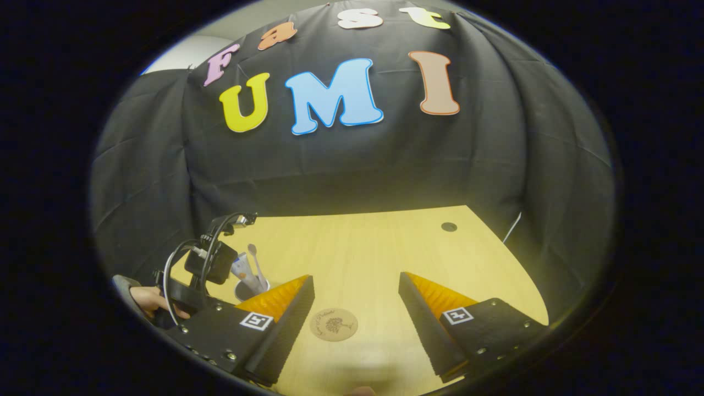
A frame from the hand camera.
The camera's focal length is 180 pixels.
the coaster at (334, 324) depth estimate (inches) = 10.3
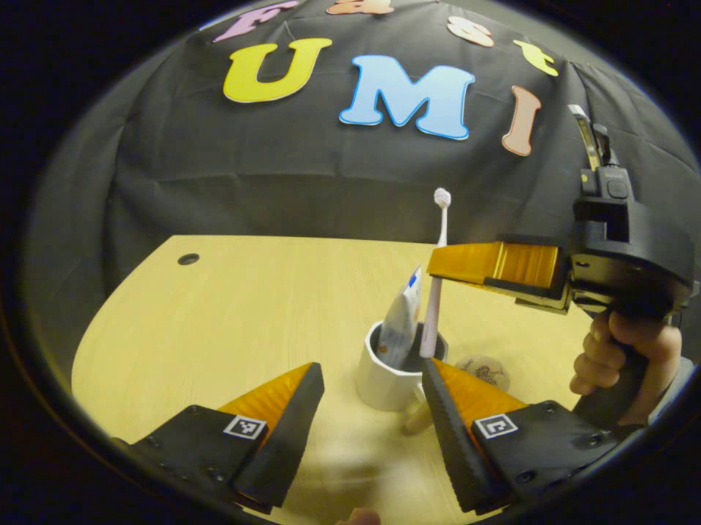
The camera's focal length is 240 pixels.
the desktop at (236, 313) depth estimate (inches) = 14.2
